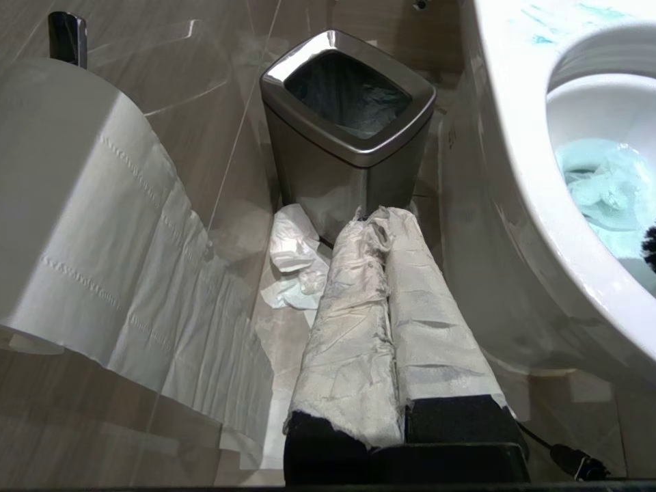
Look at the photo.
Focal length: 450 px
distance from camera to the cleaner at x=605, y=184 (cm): 60.1
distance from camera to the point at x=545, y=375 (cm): 76.7
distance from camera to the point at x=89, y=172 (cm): 17.2
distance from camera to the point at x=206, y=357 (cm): 31.5
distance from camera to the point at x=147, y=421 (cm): 40.6
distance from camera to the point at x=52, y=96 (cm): 17.0
